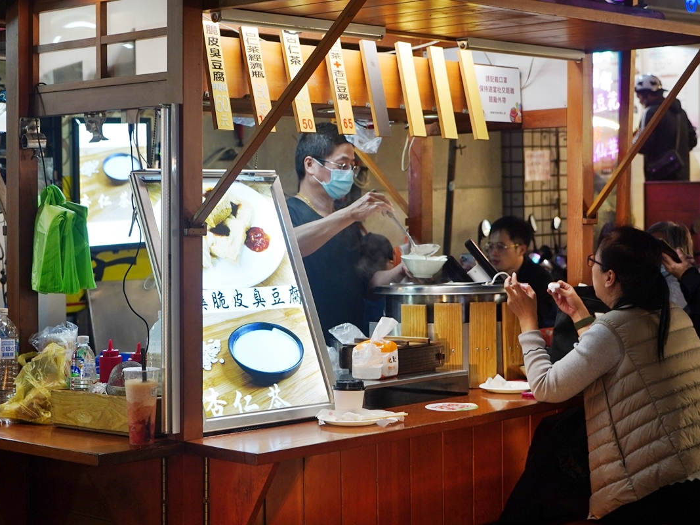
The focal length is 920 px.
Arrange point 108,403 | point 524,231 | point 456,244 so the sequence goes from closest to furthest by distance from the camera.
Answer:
point 108,403 → point 524,231 → point 456,244

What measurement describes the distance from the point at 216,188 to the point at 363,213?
167 centimetres

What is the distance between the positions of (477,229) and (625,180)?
3453 millimetres

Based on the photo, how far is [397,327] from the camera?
13.8ft

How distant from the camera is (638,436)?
336 centimetres

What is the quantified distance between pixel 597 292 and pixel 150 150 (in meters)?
1.94

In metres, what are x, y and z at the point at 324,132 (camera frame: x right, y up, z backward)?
(-0.13, 0.69, -4.83)

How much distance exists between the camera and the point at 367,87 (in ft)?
13.9

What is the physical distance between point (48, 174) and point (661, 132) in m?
5.55

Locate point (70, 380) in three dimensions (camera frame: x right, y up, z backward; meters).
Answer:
(-1.03, -0.43, -3.40)

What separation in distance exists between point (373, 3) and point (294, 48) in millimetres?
559

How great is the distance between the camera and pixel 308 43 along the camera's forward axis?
4550 millimetres

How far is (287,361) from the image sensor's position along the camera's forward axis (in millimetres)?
3459

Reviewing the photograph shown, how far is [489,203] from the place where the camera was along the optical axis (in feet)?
29.2

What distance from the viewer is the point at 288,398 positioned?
336cm

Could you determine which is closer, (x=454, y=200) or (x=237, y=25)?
(x=237, y=25)

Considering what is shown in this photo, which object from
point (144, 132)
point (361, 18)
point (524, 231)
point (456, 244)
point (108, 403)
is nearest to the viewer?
point (108, 403)

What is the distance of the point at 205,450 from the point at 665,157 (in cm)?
676

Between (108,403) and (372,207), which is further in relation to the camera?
(372,207)

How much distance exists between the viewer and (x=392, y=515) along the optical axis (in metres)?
3.48

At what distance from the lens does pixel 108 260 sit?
22.0 feet

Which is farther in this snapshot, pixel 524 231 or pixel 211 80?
pixel 524 231

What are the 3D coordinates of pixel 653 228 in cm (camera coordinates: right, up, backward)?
(196, 22, -589)
